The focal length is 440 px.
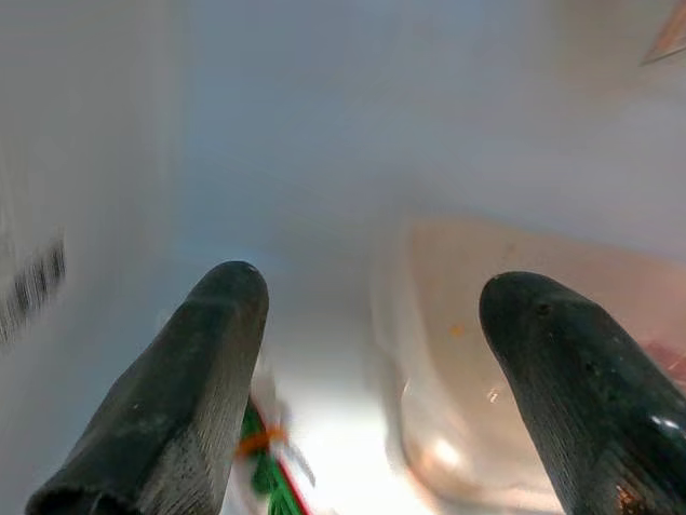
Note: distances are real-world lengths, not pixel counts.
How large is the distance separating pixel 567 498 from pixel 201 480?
2.25 inches

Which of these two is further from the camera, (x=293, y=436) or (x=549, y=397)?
(x=293, y=436)

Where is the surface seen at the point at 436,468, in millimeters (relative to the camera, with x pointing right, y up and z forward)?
(35, -79, 165)

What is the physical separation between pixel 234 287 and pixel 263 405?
0.115 metres

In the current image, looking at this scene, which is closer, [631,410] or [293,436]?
[631,410]

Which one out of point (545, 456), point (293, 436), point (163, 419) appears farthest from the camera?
point (293, 436)

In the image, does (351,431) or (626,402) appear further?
(351,431)

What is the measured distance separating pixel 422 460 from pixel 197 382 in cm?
13.4

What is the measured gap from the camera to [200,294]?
7.8cm

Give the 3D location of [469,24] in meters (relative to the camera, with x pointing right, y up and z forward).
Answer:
(0.051, 0.095, 0.176)

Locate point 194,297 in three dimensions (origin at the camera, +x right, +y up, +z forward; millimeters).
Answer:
(-26, -7, 78)

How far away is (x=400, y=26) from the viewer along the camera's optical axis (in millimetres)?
178

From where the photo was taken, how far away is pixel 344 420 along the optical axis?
185 mm

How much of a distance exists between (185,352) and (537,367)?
0.059 meters

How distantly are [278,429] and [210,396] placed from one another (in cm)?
12.5

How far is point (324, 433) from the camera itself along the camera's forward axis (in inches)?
7.08

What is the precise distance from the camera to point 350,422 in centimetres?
18.4

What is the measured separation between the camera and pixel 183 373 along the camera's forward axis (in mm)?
61

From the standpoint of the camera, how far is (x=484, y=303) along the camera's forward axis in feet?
0.317

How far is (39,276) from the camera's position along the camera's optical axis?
14.7 cm

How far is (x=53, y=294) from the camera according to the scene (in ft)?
0.508

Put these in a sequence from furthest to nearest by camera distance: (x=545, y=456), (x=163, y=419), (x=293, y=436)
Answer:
1. (x=293, y=436)
2. (x=545, y=456)
3. (x=163, y=419)
